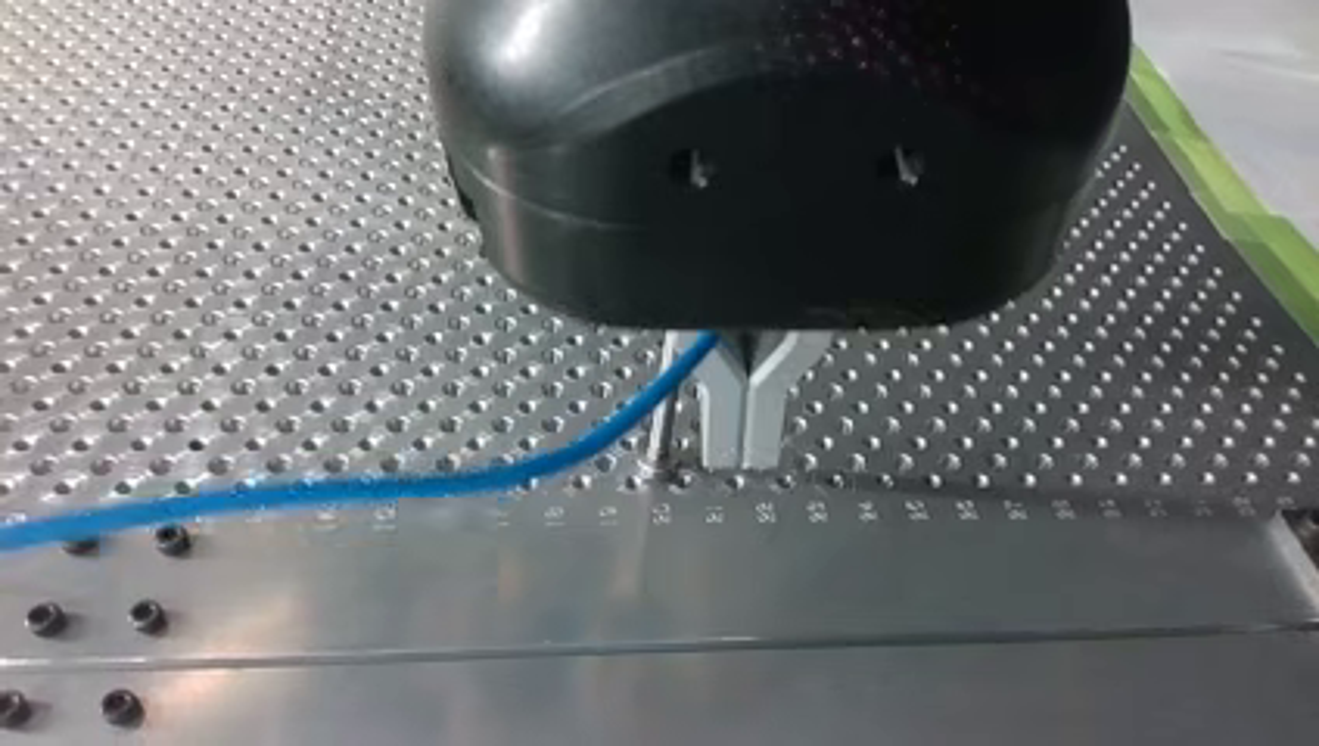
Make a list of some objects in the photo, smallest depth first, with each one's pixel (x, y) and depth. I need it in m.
- black screw: [13, 707]; 0.272 m
- black screw: [119, 707]; 0.280 m
- black screw: [45, 620]; 0.296 m
- black screw: [147, 617]; 0.301 m
- black screw: [175, 539]; 0.317 m
- metal plate: [443, 582]; 0.322 m
- metal plate: [1211, 691]; 0.325 m
- green tape: [1270, 244]; 0.528 m

